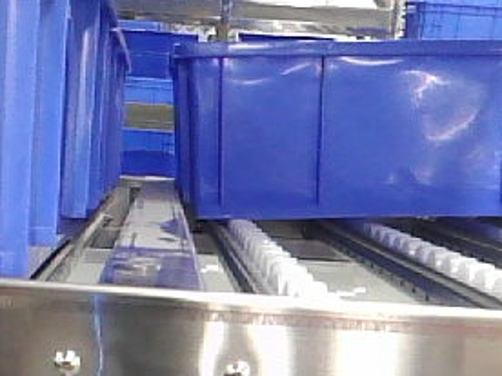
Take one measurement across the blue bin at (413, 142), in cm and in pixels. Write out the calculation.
Physical size ≈ 16.6 cm
Edges: (412, 42), (414, 215)
Apparent size = √((414 − 412)² + (215 − 42)²) = 173 px
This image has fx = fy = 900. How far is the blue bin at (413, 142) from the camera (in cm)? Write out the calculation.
Depth = focal length × physical size ÷ apparent size = 900 × 16.6 ÷ 173 = 86.4 cm
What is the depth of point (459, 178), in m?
0.897
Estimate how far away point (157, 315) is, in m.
0.300
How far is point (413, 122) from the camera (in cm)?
88.5
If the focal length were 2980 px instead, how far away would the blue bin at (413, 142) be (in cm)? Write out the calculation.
Depth = focal length × physical size ÷ apparent size = 2980 × 16.6 ÷ 173 = 285.9 cm
